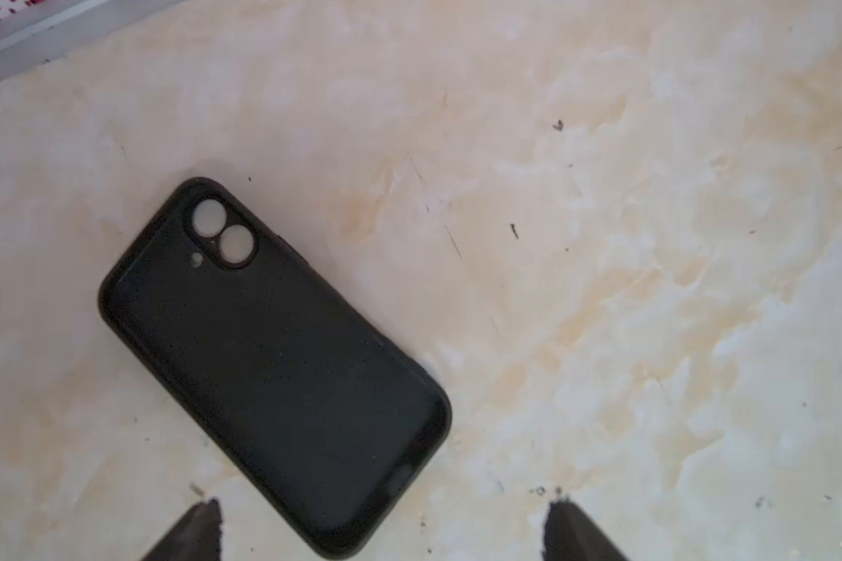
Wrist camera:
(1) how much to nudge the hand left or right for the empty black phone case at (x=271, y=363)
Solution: 43 mm to the left to line up with the empty black phone case at (x=271, y=363).
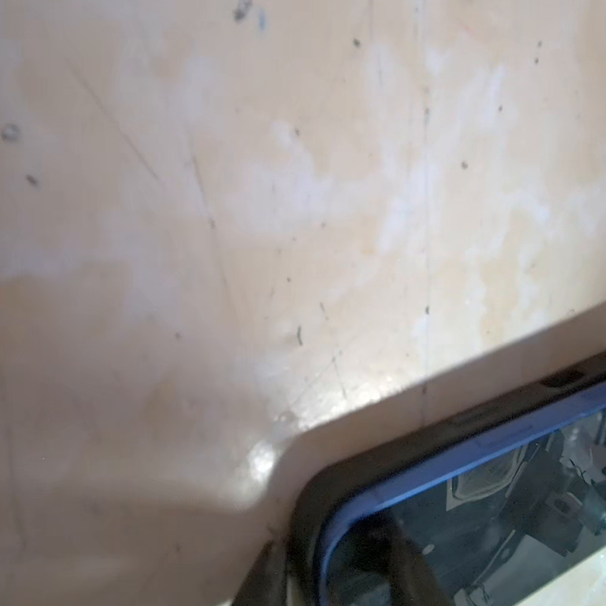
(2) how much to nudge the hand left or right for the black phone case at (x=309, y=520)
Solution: 5 mm to the left to line up with the black phone case at (x=309, y=520).
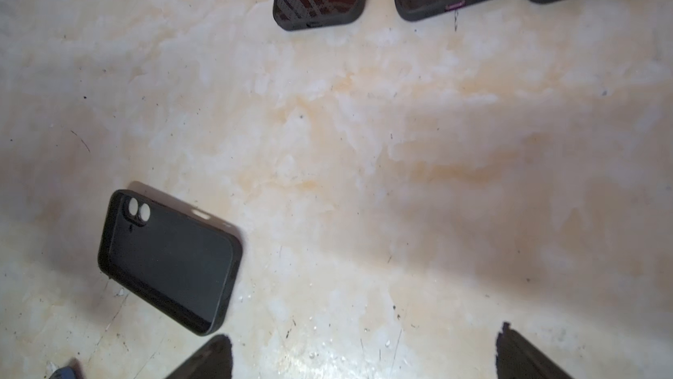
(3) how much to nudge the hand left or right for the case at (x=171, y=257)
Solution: 162 mm to the left to line up with the case at (x=171, y=257).
